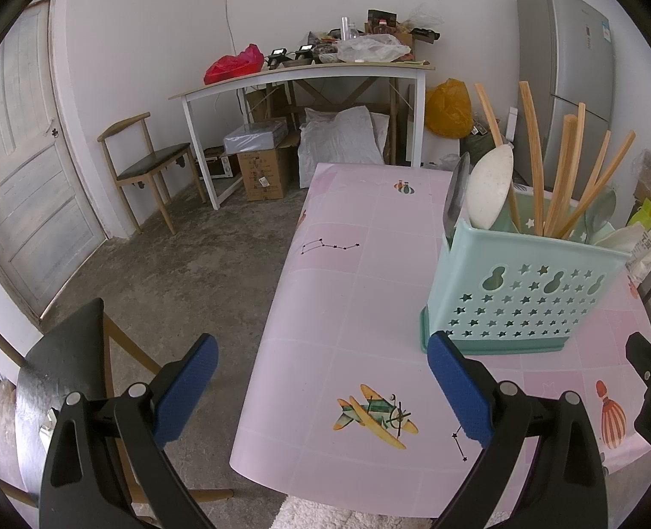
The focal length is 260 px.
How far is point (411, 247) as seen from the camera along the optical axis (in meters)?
0.341

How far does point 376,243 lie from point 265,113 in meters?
1.704

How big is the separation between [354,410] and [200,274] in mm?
1013

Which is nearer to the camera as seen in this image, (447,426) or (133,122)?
(447,426)

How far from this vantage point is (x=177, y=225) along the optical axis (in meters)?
1.358

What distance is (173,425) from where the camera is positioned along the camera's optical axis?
6.0 cm

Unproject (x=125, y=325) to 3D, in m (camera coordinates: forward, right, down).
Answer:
(0.839, -0.837, 0.258)

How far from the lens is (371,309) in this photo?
27.2 cm

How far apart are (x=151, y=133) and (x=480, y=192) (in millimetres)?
1915

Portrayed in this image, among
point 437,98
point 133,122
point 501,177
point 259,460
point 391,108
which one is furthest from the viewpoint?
point 391,108

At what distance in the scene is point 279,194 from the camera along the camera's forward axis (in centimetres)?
143.2

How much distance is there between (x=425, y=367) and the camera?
0.711ft

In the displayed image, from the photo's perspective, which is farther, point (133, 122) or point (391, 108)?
point (391, 108)

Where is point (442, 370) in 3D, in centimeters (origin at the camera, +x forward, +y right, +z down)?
(8.7, 4.5, 4.0)

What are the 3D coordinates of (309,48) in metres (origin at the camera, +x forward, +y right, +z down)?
(1.069, -0.082, -1.178)

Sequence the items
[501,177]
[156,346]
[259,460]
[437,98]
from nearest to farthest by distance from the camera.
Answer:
[501,177], [259,460], [156,346], [437,98]

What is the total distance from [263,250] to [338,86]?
143.1 centimetres

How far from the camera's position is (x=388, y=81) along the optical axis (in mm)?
1522

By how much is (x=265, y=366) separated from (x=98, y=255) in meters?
1.746

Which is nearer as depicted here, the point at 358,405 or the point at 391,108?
the point at 358,405

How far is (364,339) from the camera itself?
246mm

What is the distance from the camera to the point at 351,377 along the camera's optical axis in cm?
21.7

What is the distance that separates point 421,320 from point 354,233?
16.6 centimetres
